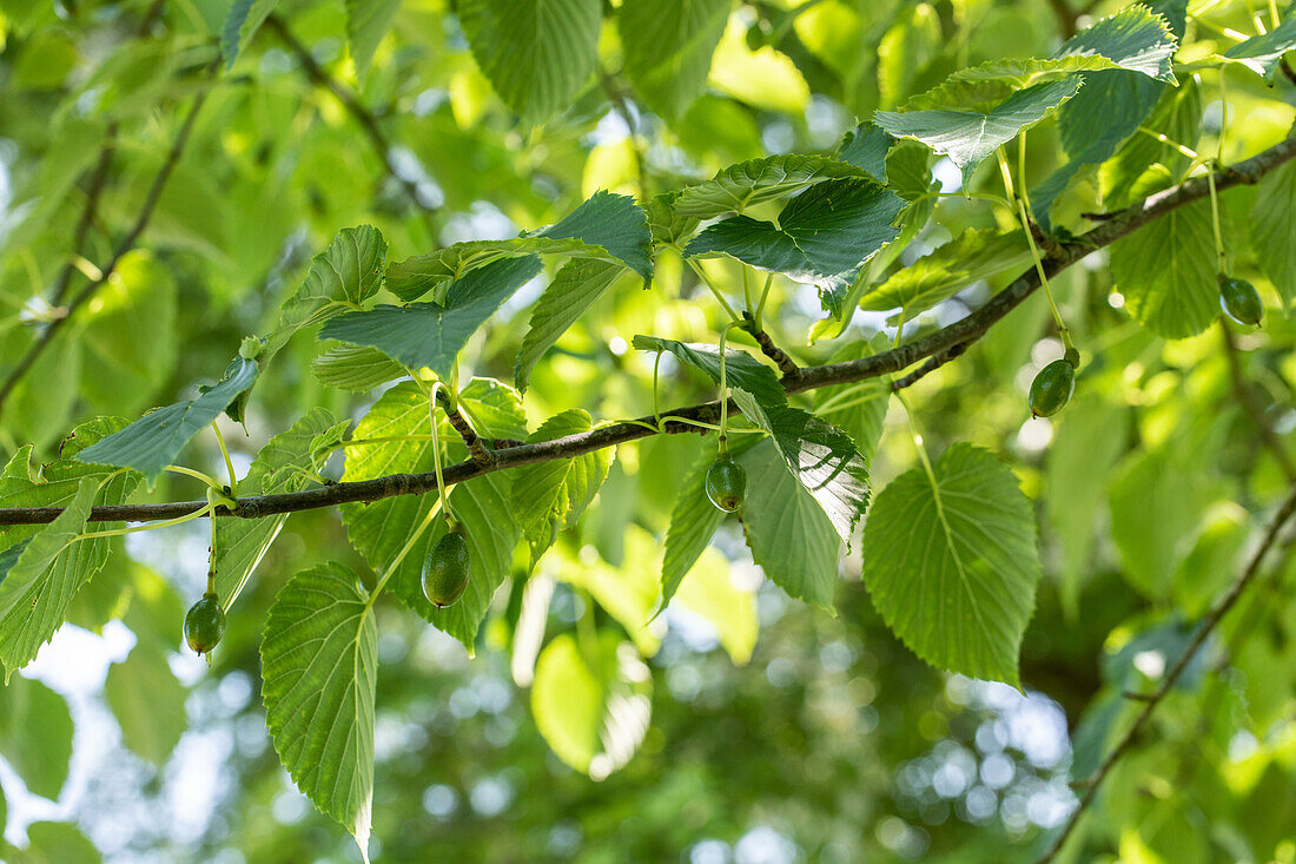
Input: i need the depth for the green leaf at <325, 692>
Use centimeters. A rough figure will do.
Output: 40 cm.
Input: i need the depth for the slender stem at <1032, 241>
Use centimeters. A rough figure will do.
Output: 40 cm.
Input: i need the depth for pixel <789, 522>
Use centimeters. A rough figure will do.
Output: 43 cm.
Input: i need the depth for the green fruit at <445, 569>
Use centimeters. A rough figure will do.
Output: 36 cm.
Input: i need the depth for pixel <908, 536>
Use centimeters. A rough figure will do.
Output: 48 cm.
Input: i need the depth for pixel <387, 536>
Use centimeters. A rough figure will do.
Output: 42 cm.
